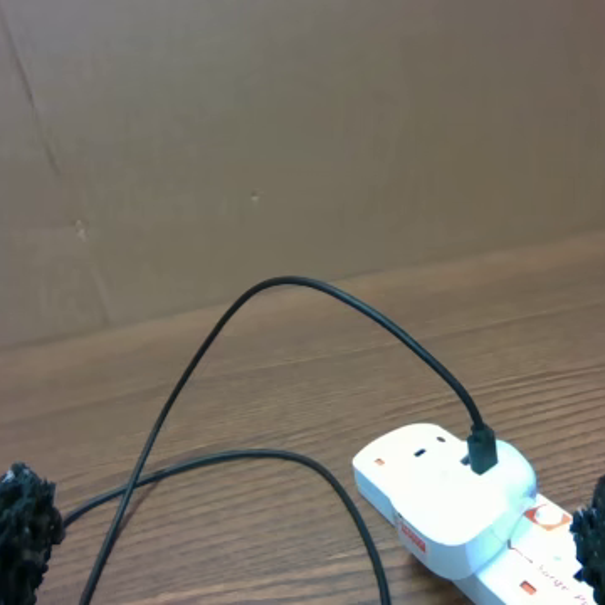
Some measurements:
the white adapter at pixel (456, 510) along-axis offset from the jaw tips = 11.6 centimeters.
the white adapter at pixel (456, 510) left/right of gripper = Right.
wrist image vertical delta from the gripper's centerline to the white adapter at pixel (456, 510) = Down 12.1 centimeters.
